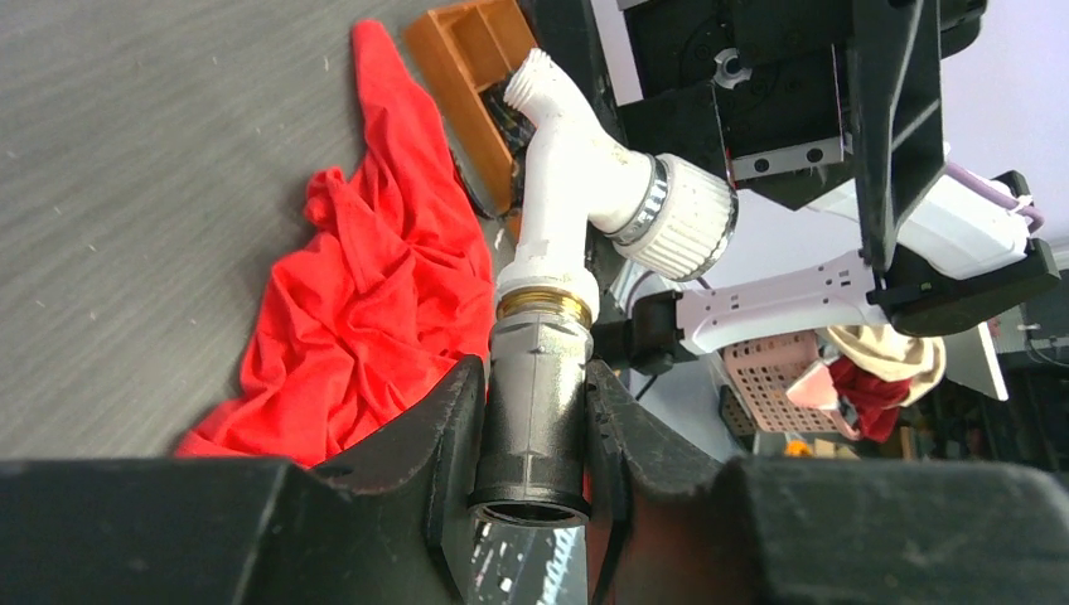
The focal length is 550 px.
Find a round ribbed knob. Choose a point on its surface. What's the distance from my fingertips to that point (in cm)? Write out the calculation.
Where the fingertips would meet: at (525, 371), depth ≈ 14.9 cm
Round ribbed knob: at (681, 245), depth ≈ 17.4 cm
Ahead = object depth − fingertip depth = 17.4 − 14.9 = 2.5 cm
Right of the fingertips ≈ 4.9 cm
Down from the fingertips ≈ -3.7 cm
Distance = √(ahead² + right² + down²) = √(2.5² + 4.9² + (-3.7)²) = 6.6 cm
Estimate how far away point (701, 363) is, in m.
0.98
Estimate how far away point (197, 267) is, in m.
0.37
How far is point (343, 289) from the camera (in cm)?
42.2
